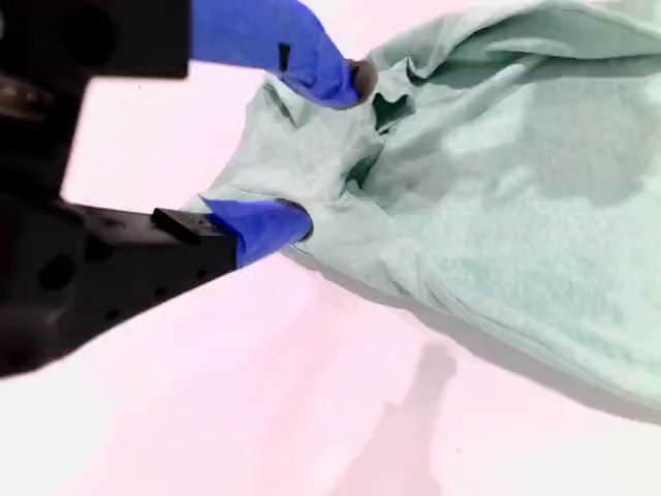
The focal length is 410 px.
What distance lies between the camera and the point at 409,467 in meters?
0.132

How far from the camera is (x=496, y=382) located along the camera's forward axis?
12.6 cm

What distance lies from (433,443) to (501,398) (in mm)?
27

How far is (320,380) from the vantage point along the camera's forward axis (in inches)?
6.45

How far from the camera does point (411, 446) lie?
0.134 m

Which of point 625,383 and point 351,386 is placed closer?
point 625,383

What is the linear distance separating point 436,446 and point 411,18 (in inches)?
8.29

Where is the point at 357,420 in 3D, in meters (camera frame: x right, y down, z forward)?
(0.009, 0.061, 0.148)

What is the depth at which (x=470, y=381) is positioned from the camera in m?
0.130

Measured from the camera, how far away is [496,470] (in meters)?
0.118

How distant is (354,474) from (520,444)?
57 mm

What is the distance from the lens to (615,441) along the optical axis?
10.7 centimetres

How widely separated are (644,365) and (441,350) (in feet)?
0.183

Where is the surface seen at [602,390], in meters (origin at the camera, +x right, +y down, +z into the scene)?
(0.074, 0.038, 0.111)

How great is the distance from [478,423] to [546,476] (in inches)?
0.86

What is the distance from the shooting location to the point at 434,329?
142 millimetres

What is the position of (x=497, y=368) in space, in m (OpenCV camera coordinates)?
(0.051, 0.036, 0.127)

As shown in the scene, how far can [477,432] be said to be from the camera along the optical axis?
0.408 feet

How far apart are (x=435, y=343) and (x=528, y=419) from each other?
0.117ft
